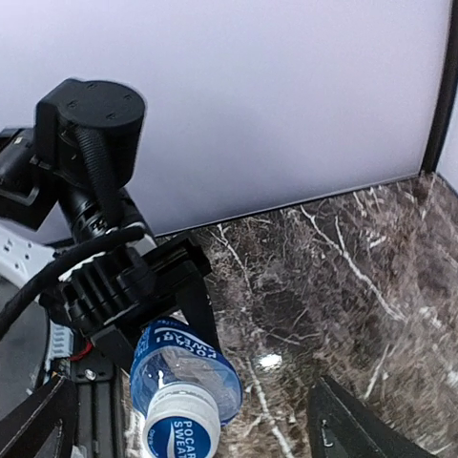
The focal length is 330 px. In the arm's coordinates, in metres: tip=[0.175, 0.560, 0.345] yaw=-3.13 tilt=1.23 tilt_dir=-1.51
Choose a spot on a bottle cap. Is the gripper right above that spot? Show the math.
Bottle cap: pixel (183, 422)
Where the gripper would land: (204, 411)
Offset right in the image: about -0.007 m
Offset up in the image: about -0.004 m
Image right, in the arm's axes = (cos(yaw), sin(yaw)) = (cos(-3.13), sin(-3.13)) = (-1.000, -0.012)
Image up, in the arm's axes = (-sin(yaw), cos(yaw)) = (0.012, -1.000)
Move = offset right * image right + offset up * image up = -0.007 * (-1.000, -0.012) + (-0.004) * (0.012, -1.000) = (0.007, 0.004) m
New position = tip + move = (0.175, 0.560) + (0.007, 0.004) = (0.182, 0.564) m
Length of the move = sqrt(0.007^2 + 0.004^2) = 0.008 m
Lined up (within 0.02 m)? 0.008 < 0.02, so yes
